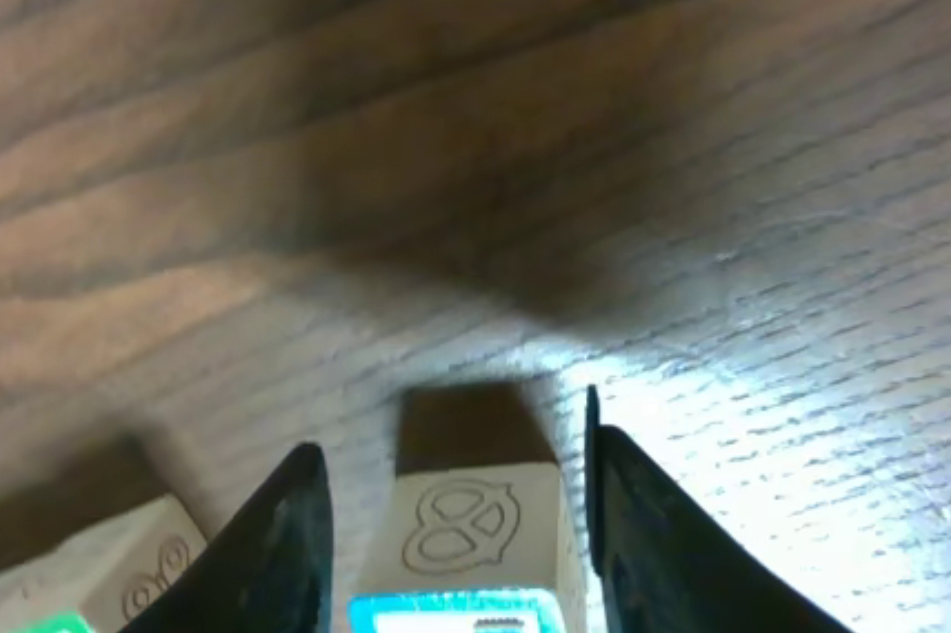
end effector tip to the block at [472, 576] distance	0.013 metres
